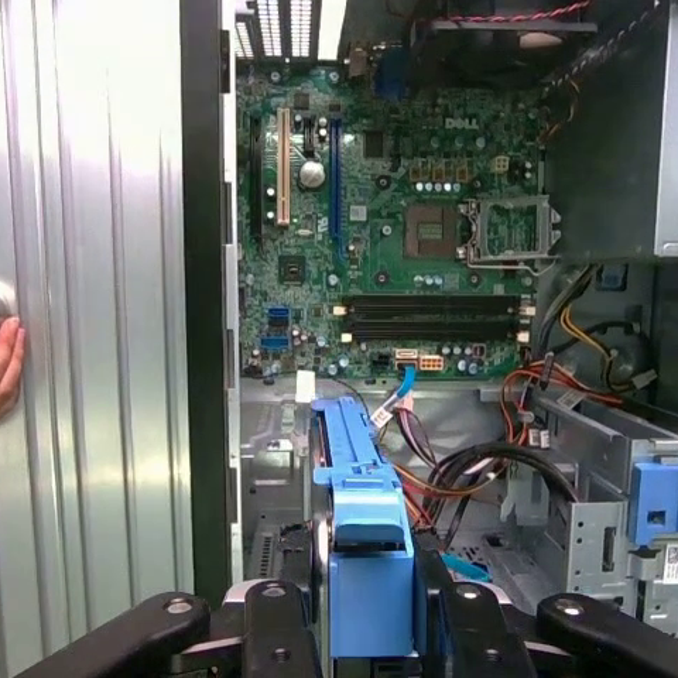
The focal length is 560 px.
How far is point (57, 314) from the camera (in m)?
0.457
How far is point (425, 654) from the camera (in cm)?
11.8
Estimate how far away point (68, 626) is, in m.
0.486
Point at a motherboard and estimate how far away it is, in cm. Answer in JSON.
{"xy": [397, 233], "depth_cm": 44.2}
